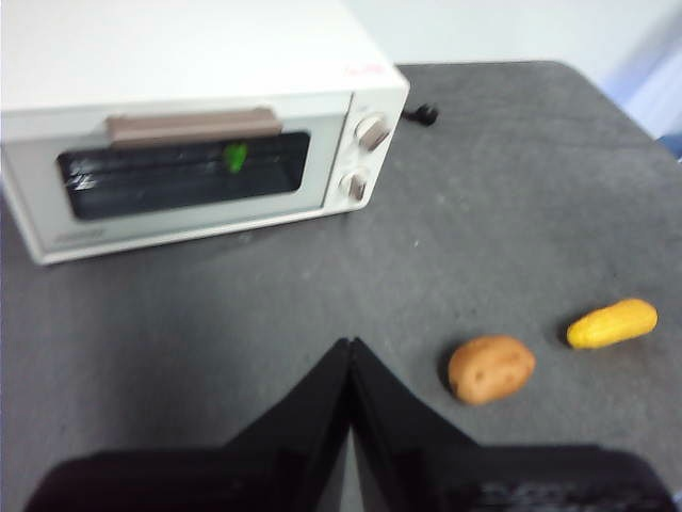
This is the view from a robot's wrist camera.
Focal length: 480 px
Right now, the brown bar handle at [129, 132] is 31.6 cm from the gripper tips.
